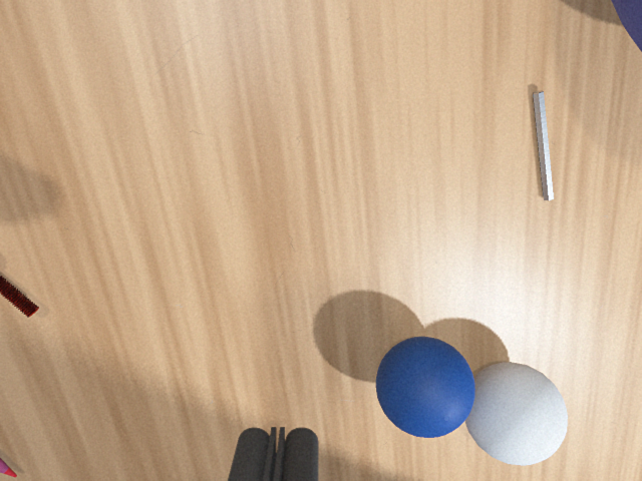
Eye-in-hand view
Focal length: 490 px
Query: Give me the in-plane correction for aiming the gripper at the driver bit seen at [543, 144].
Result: I'd say 100 mm right and 77 mm up.
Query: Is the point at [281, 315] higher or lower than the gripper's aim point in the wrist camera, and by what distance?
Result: 10 mm up relative to the gripper axis.
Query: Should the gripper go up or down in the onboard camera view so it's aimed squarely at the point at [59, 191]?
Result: Up, in the image.
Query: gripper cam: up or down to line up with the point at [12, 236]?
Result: Nudge it up.
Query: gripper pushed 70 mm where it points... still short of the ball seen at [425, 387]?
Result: no
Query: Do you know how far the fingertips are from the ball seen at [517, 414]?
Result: 113 mm away.
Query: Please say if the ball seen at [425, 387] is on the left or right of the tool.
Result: right
